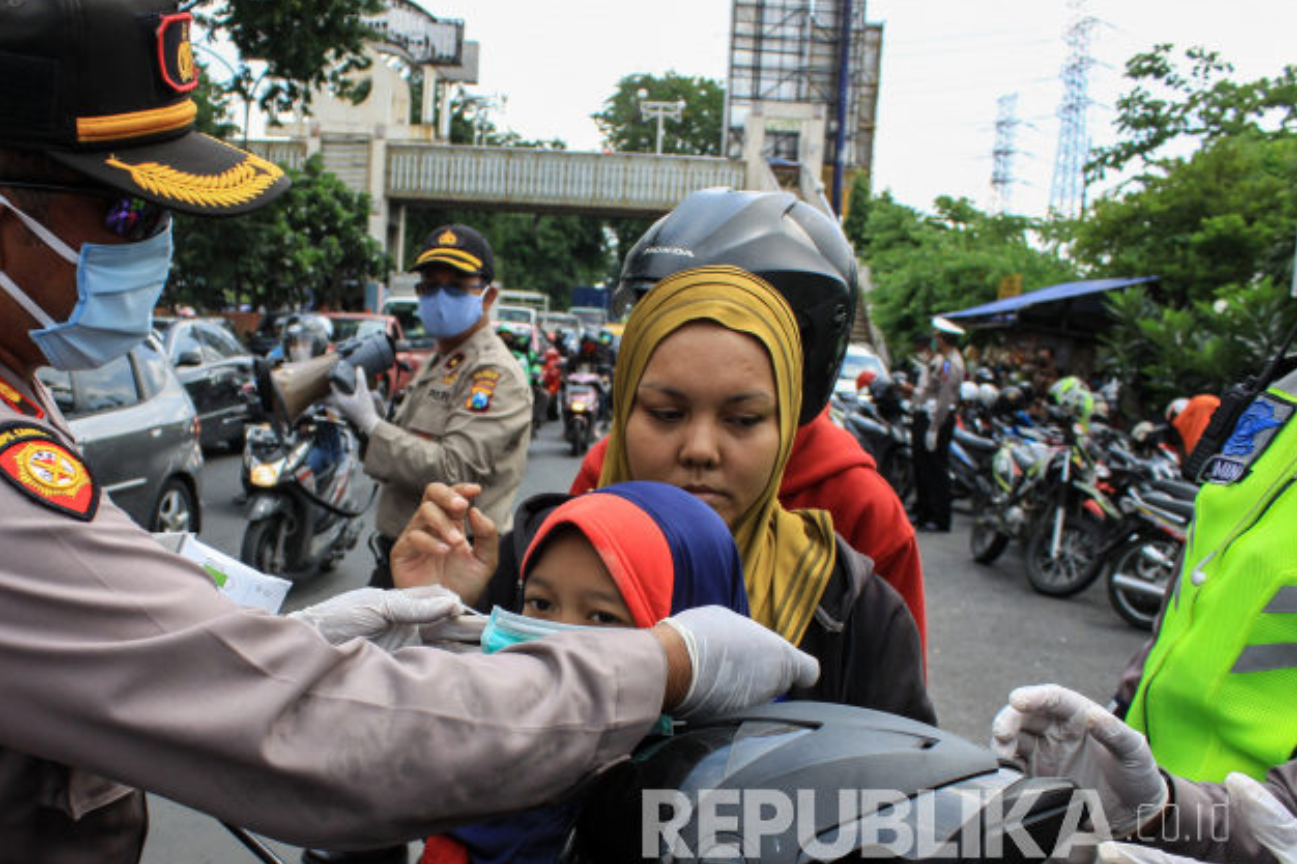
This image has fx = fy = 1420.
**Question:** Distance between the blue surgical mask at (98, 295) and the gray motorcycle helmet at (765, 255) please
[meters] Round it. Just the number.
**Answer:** 0.6

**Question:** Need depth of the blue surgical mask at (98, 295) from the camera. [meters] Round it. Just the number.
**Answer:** 1.1

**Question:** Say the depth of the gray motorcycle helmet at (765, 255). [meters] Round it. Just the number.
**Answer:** 1.3

